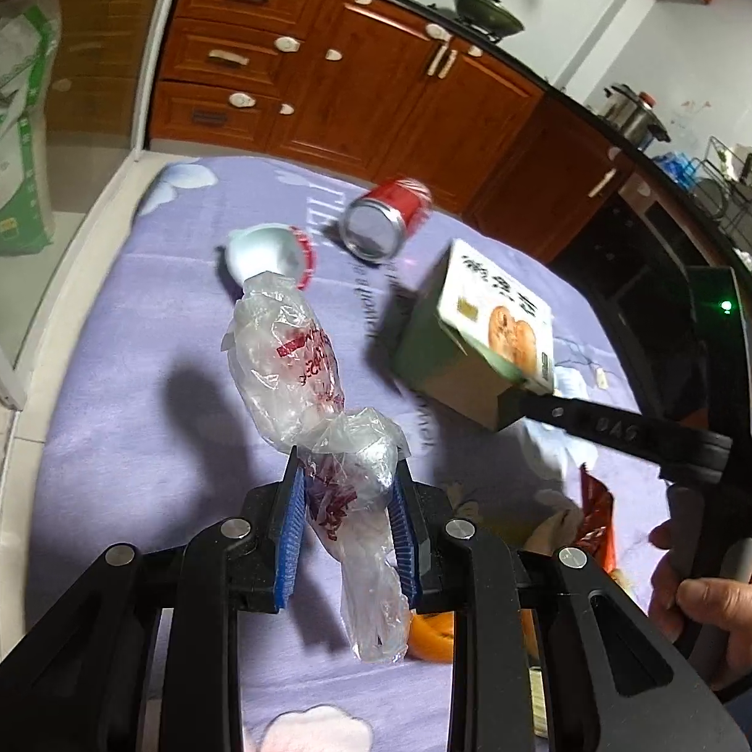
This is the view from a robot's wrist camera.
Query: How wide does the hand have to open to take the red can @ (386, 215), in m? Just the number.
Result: 0.050
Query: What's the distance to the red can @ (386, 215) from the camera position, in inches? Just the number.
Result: 10.8
